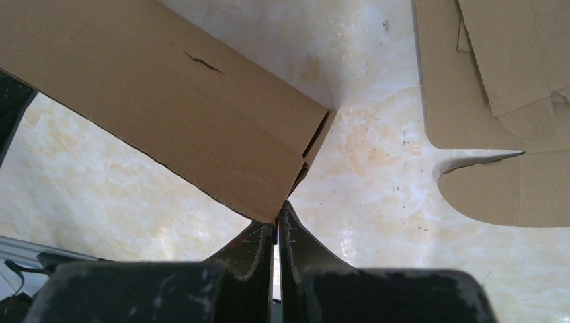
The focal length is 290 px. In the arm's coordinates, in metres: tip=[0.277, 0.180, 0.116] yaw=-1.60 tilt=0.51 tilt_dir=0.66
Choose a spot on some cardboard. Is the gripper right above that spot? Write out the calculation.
Cardboard: at (509, 192)
Going straight down, the gripper lands at: (322, 133)
Gap right in the picture ≈ 0.139 m
Gap up in the picture ≈ -0.024 m
Picture right, in the arm's axes = (cos(yaw), sin(yaw)) = (cos(-1.60), sin(-1.60)) = (-0.029, -1.000)
Picture up, in the arm's axes = (-sin(yaw), cos(yaw)) = (1.000, -0.029)
Move = gap right × picture right + gap up × picture up = 0.139 × (-0.029, -1.000) + (-0.024) × (1.000, -0.029) = (-0.028, -0.138) m
Target = tip + move = (0.277, 0.180) + (-0.028, -0.138) = (0.249, 0.042) m
Length of the move = √((-0.028)² + (-0.138)²) = 0.141 m
Lined up (within 0.02 m)? 0.141 ≥ 0.02, so no
